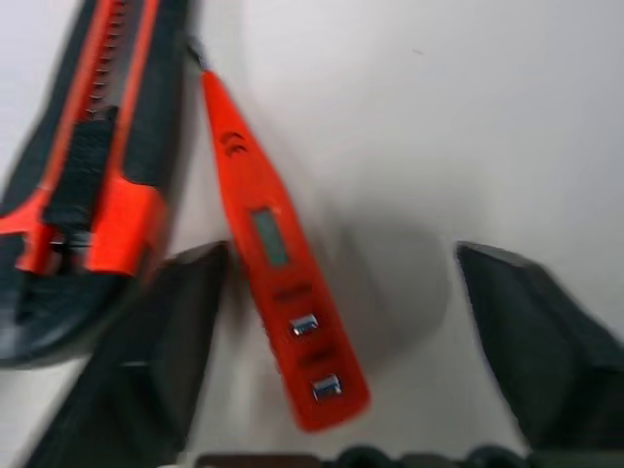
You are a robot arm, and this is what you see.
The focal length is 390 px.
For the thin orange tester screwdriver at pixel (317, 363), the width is 17mm.
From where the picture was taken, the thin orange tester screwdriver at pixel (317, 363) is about 86mm away.
